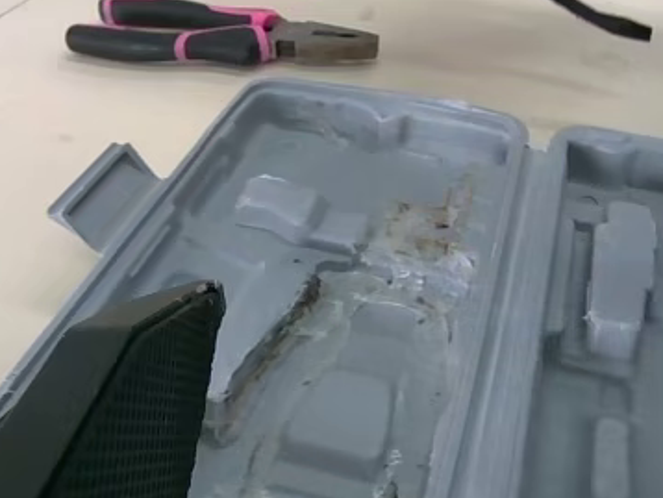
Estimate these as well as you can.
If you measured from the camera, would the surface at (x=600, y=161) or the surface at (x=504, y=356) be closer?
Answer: the surface at (x=504, y=356)
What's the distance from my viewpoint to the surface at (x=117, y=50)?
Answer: 14.7 inches
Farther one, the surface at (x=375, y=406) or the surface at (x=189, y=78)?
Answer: the surface at (x=189, y=78)
